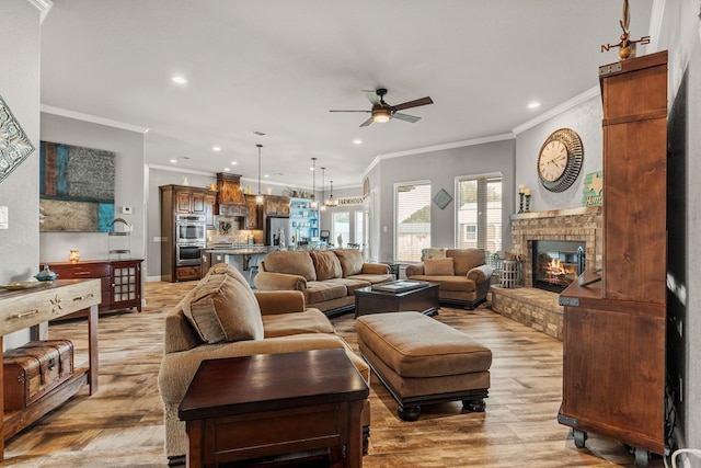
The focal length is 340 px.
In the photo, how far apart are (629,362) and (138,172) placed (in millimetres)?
6144

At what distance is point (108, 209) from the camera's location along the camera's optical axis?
4988 mm

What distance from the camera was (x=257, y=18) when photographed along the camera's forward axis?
267 centimetres

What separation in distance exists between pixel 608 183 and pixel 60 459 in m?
3.13

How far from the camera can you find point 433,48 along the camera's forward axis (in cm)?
313

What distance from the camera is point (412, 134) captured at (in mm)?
5969

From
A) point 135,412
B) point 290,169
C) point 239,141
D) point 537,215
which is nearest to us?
point 135,412

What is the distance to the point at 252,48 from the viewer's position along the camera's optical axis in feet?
10.2

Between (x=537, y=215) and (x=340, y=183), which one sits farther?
(x=340, y=183)

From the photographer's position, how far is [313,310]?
9.77 ft

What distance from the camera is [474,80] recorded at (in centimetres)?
382

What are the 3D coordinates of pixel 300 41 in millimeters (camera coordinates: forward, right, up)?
(2994, -438, 1695)

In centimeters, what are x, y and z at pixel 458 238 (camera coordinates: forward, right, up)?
(664, 210, -9)

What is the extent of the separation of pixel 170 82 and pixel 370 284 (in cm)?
364

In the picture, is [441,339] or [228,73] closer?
[441,339]

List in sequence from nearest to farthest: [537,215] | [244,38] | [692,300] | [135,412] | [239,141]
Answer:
1. [692,300]
2. [135,412]
3. [244,38]
4. [537,215]
5. [239,141]

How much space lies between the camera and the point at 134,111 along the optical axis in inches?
185

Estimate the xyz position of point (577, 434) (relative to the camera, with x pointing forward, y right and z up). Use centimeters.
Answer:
(183, 122, -108)

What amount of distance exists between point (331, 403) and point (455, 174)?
242 inches

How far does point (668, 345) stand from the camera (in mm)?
1974

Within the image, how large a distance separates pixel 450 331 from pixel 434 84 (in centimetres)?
286

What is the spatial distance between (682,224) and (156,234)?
921cm
